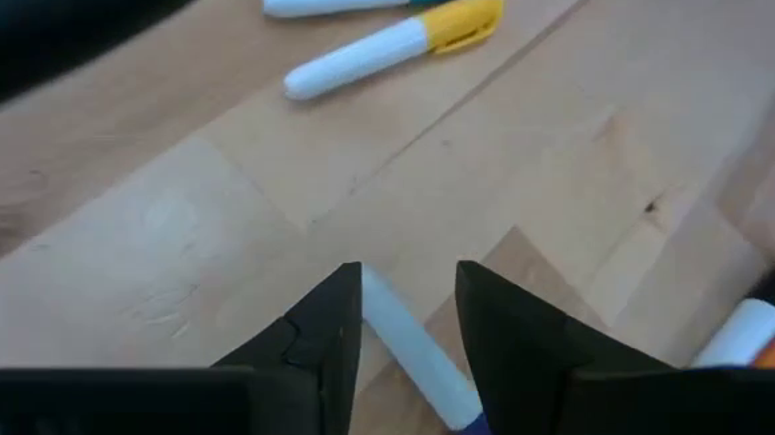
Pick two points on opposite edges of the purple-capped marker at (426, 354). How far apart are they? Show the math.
Actual size ≈ 1.1 cm
Edges: (406, 370), (438, 345)
Apparent size = √((438 - 406)² + (370 - 345)²) = 41 px
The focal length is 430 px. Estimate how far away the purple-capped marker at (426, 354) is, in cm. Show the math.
Distance = focal length · actual size / apparent size = 430 · 1.1 / 41 = 11.5 cm
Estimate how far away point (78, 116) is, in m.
0.117
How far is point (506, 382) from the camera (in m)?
0.078
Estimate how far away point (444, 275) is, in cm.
13.2
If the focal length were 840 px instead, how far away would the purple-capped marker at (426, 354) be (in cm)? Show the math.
Distance = focal length · actual size / apparent size = 840 · 1.1 / 41 = 22.5 cm
